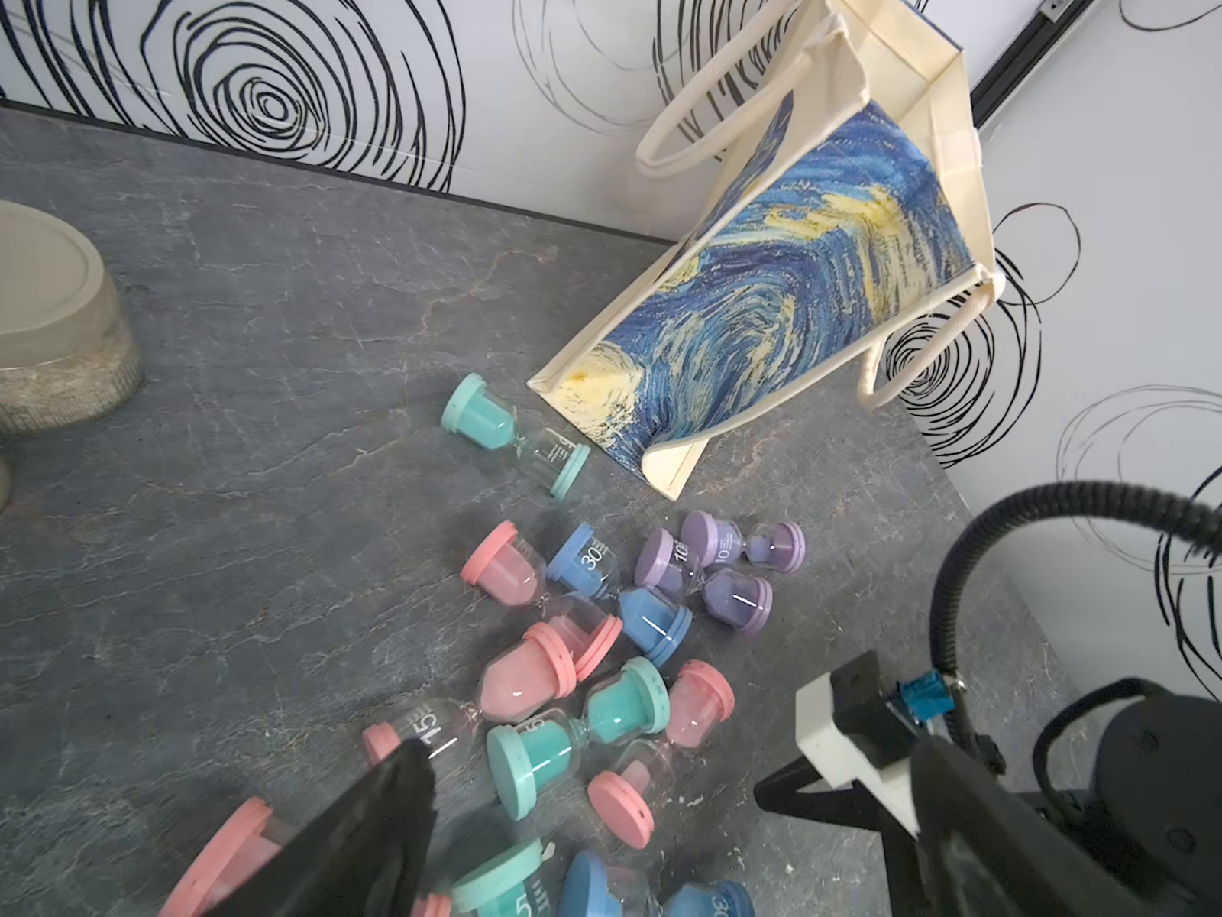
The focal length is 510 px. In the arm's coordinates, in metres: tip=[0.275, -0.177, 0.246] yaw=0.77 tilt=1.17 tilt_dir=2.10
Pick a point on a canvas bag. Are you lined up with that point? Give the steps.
Canvas bag: at (840, 237)
Spot straight below the gripper: (443, 828)
Offset right in the picture ~ 0.129 m
Offset up in the picture ~ 0.276 m
Picture right, in the arm's axes = (cos(yaw), sin(yaw)) = (cos(0.77), sin(0.77)) = (0.718, 0.696)
Picture up, in the arm's axes = (-sin(yaw), cos(yaw)) = (-0.696, 0.718)
Move = offset right * picture right + offset up * picture up = 0.129 * (0.718, 0.696) + 0.276 * (-0.696, 0.718) = (-0.099, 0.288) m
New position = tip + move = (0.275, -0.177) + (-0.099, 0.288) = (0.176, 0.111) m
Length of the move = sqrt((-0.099)**2 + 0.288**2) = 0.305 m
Lined up (within 0.02 m)? 0.305 >= 0.02, so no
